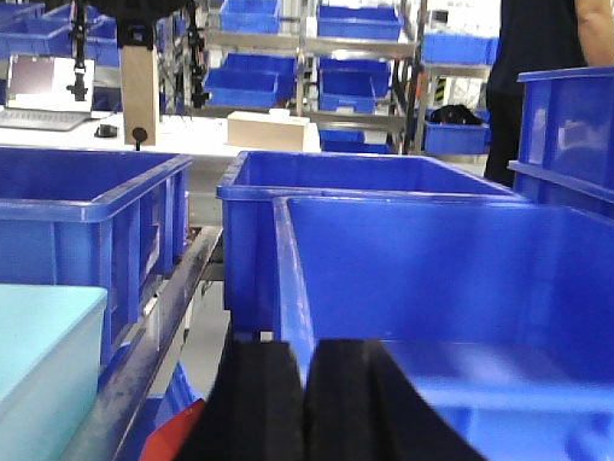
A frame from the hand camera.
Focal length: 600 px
Operator: In this picture, how far from the camera is the spot at pixel column 311, row 165 (mm)?
Robot: 1222
Operator: Distance of the spot at pixel column 229, row 215 from the lens (mm)?
Robot: 697
Operator: How far off is the spot at pixel column 389, row 372 from the spot at pixel column 294, row 297 (mm)?
Robot: 270
Operator: hey which is further back, the spot at pixel column 323, row 168 or the spot at pixel column 294, row 297
Robot: spot at pixel column 323, row 168
Operator: Is distance camera to the spot at pixel column 389, row 372 smaller than 77 millimetres?
Robot: Nope.
Operator: I'd like the distance from the camera to the spot at pixel column 407, row 249. Measure in mm.
Robot: 630
Operator: Does the spot at pixel column 385, row 252 lie beyond 300 millimetres of the camera?
Robot: Yep.
